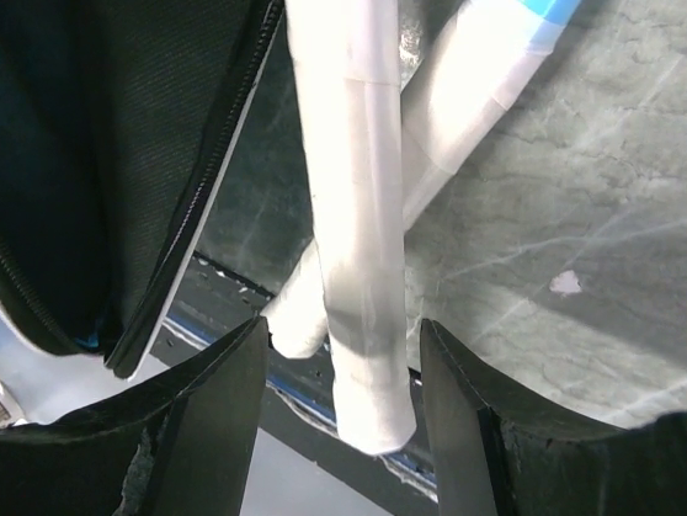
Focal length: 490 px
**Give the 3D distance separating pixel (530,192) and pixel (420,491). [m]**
0.179 metres

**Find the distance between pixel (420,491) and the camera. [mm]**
250 millimetres

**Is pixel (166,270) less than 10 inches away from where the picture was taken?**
Yep

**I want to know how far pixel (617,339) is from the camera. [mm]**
150 millimetres

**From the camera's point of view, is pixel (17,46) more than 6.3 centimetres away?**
Yep

